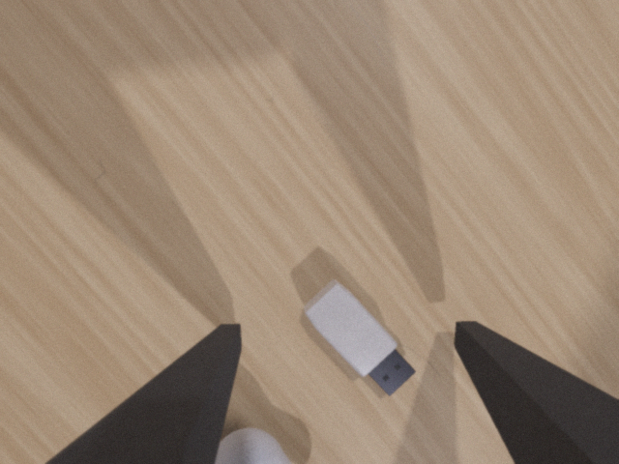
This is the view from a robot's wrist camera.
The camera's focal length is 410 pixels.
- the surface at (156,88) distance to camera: 130 mm.
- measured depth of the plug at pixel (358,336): 130 mm.
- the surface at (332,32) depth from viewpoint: 132 mm.
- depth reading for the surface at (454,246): 140 mm.
